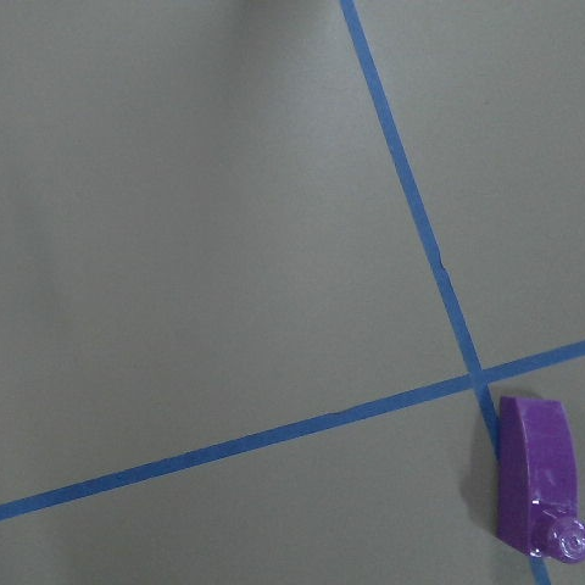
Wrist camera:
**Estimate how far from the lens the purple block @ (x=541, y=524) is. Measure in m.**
0.339

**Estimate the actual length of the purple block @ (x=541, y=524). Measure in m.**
0.093

